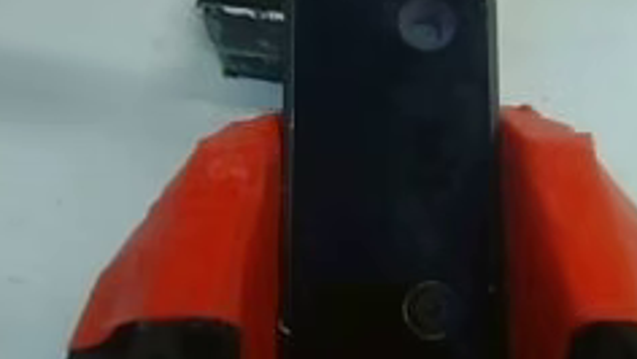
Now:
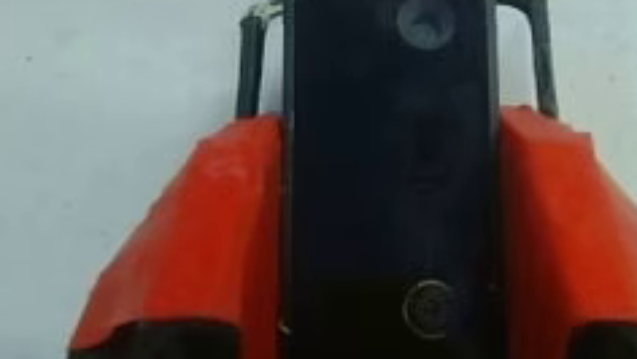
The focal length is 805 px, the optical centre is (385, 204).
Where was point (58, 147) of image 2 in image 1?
[76, 290]
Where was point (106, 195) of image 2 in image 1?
hidden
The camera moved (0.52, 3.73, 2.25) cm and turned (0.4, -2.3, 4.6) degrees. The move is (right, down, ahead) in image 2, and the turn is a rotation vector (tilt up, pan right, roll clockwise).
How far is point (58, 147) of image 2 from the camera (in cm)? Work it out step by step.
In image 1: (76, 290)
Lens distortion: small
With the camera's turn undone = (76, 290) rotated by (-0.4, 2.3, -4.6) degrees = (120, 317)
Shift in y = 317 − 147 = 170 px
Pixels from centre = 317 − 204 = 113 px
Depth = (focal length × move down − pixels from centre × move ahead) / shift = (805 × 3.73 − 113 × 2.25) / 170 = (3002.65 − 254.25) / 170 = 2748.4 / 170 = 16.2 cm
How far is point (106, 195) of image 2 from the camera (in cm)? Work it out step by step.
In image 1: hidden, so can't triangulate
Estimated depth ≈ 15.5 cm
